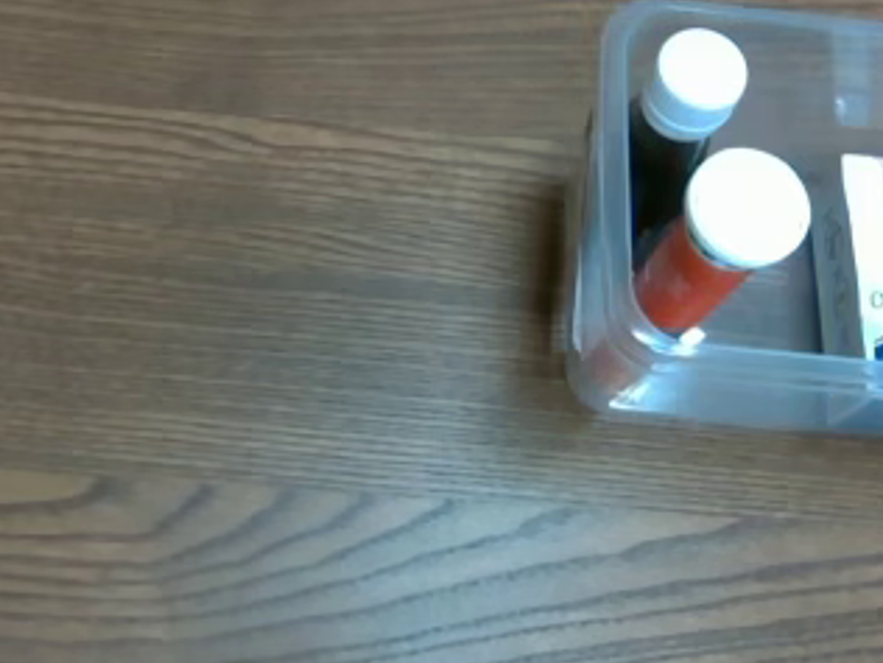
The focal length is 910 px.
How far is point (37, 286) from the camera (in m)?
0.361
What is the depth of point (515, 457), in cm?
36.5
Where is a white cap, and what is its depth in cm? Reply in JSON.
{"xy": [694, 93], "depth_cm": 28.3}
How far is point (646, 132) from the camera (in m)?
0.305
